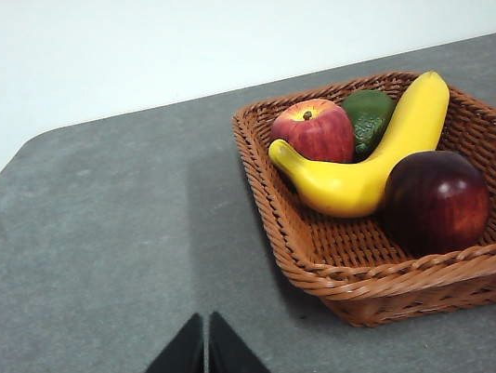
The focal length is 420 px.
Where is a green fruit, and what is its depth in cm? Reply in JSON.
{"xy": [368, 107], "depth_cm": 37.5}
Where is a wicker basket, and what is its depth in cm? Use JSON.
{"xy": [370, 283], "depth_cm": 20.5}
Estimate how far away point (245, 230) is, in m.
0.365
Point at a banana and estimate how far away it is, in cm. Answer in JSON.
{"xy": [339, 190], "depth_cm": 29.5}
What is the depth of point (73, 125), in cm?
72.4
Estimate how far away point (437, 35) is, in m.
0.685
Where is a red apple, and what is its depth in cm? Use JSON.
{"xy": [316, 126], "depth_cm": 33.2}
